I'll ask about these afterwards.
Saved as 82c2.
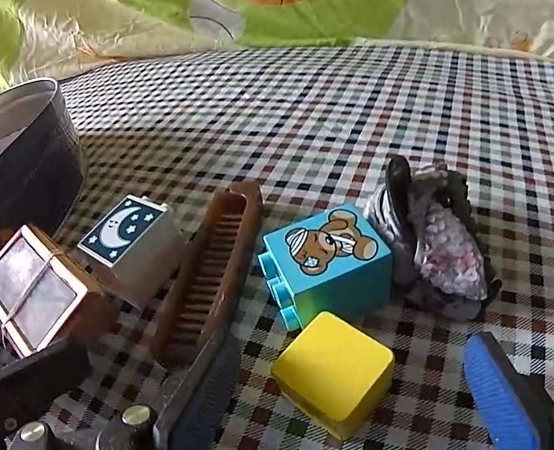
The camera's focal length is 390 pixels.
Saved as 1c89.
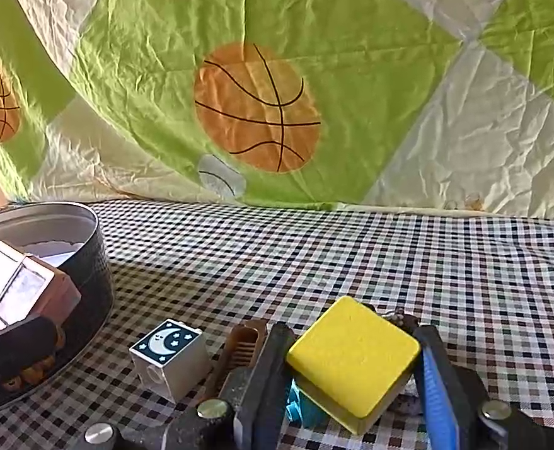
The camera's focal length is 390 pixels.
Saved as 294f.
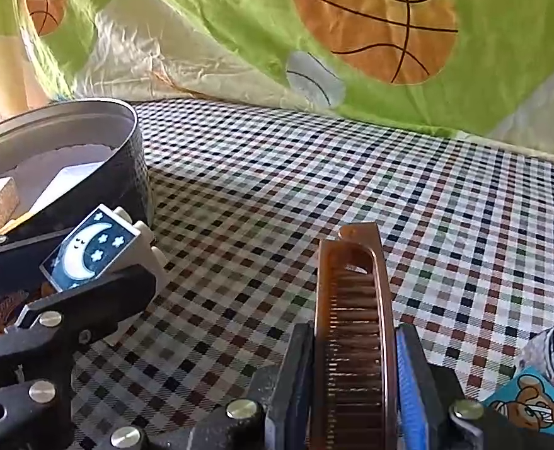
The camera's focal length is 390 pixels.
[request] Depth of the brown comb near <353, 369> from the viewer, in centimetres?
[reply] The estimated depth of the brown comb near <353, 369> from the camera is 10.5 cm.
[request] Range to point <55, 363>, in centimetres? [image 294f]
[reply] The range from the camera to point <55, 363> is 8.9 cm.
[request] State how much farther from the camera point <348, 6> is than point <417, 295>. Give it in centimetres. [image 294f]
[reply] Seen from the camera, point <348, 6> lies further off than point <417, 295> by about 11.1 cm.
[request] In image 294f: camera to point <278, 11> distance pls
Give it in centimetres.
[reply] The camera is separated from point <278, 11> by 34.0 cm.
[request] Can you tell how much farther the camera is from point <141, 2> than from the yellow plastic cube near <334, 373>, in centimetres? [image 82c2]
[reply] The depth gap between the yellow plastic cube near <334, 373> and the farther point <141, 2> is 27.5 cm.
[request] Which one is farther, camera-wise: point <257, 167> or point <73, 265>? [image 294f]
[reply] Depth comparison of point <257, 167> and point <73, 265>: the farther is point <257, 167>.
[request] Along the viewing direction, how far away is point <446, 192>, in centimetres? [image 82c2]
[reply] The picture puts point <446, 192> at a depth of 14.7 cm.
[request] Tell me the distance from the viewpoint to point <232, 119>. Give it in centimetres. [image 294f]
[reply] Measured from the camera, point <232, 119> is 40.7 cm away.
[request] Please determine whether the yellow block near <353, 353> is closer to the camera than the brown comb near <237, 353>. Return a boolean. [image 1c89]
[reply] true
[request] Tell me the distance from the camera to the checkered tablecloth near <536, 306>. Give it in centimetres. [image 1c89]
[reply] The distance from the camera to the checkered tablecloth near <536, 306> is 25.6 cm.
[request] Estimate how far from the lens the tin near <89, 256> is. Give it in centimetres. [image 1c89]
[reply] The distance from the camera to the tin near <89, 256> is 27.6 cm.
